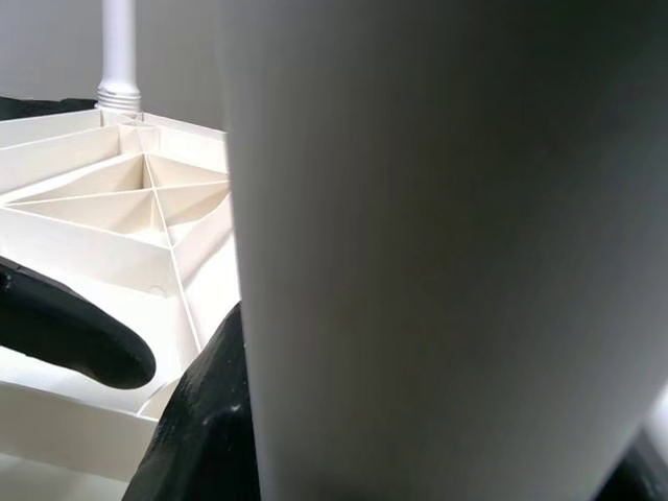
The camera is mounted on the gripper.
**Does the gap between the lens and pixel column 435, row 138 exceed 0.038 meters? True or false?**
True

